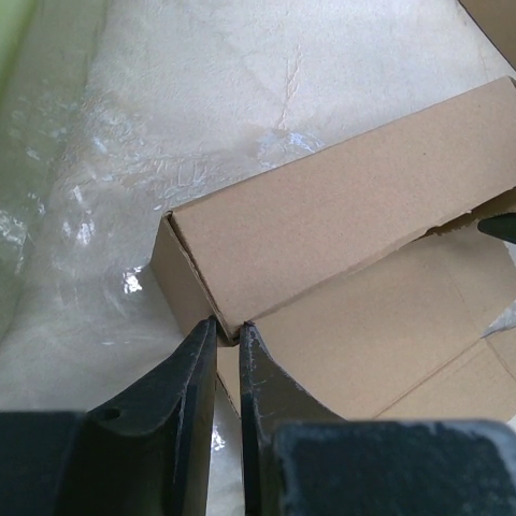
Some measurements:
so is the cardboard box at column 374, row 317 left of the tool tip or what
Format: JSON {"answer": false}
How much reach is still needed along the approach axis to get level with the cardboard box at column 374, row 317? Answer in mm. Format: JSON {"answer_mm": 65}
